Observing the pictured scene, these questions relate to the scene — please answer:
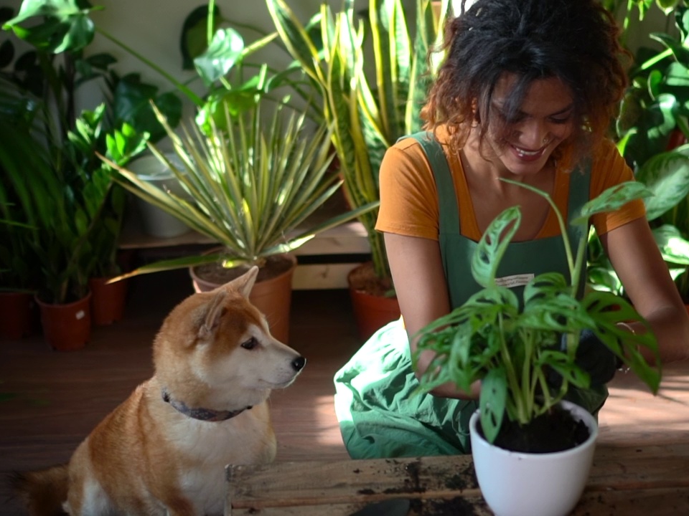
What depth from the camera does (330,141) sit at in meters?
2.64

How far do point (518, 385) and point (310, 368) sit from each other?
5.67 ft

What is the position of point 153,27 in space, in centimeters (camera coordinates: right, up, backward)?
(-62, 75, -296)

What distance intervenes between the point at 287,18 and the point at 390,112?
38 cm

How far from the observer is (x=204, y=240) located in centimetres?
281

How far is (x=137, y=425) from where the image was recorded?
166 cm

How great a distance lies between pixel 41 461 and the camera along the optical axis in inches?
86.8

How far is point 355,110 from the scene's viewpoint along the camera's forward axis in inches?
98.2

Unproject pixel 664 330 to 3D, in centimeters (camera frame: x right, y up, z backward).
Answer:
(47, -11, -130)

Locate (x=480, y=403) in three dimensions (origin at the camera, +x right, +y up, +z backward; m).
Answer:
(0.14, -0.15, -0.89)

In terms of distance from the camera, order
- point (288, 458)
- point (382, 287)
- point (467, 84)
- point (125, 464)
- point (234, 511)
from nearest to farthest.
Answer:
point (234, 511) < point (467, 84) < point (125, 464) < point (288, 458) < point (382, 287)

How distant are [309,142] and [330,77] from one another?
40 centimetres

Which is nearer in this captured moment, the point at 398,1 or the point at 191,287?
the point at 398,1

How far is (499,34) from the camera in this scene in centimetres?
124

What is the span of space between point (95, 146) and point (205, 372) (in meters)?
1.36

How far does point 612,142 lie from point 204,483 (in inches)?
36.4

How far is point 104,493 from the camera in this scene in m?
1.70

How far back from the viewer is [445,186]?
1433 millimetres

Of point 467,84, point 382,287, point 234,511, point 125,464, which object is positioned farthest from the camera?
point 382,287

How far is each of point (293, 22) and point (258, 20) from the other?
0.51 meters

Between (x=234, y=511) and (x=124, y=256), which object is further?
(x=124, y=256)

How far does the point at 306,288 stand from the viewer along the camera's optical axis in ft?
9.46
